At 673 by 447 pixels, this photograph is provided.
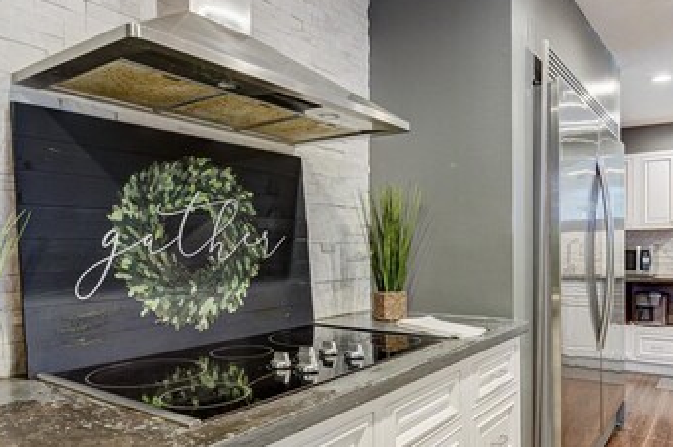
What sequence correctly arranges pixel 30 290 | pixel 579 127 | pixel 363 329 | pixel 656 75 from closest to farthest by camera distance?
pixel 30 290
pixel 363 329
pixel 579 127
pixel 656 75

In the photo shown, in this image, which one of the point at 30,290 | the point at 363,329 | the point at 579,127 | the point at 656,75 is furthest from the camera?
the point at 656,75

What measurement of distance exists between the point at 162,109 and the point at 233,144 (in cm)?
28

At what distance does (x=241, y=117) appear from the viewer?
1.79m

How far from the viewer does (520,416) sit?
2.05 m

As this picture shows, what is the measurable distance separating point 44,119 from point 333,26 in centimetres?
131

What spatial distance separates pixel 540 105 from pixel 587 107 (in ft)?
1.54

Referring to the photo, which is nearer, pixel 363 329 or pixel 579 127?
pixel 363 329

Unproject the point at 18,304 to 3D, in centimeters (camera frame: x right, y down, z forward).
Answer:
(-76, 20, 139)

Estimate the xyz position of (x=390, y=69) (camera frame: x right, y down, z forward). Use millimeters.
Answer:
(256, -671, 2507)

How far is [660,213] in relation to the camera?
5260 mm

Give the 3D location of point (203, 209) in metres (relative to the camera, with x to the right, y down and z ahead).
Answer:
(-0.41, -0.03, 1.78)

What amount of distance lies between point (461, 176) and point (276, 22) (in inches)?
36.0

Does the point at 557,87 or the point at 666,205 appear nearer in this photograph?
the point at 557,87

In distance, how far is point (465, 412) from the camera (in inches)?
63.3

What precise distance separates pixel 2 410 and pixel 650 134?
247 inches

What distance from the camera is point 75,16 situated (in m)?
1.56

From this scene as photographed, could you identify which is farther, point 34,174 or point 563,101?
point 563,101

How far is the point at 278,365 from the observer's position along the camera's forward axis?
130 centimetres

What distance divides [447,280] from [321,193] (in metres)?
0.63

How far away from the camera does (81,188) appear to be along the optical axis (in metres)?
1.49

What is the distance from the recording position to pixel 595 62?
3296 millimetres

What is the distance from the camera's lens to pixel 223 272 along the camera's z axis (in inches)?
70.9
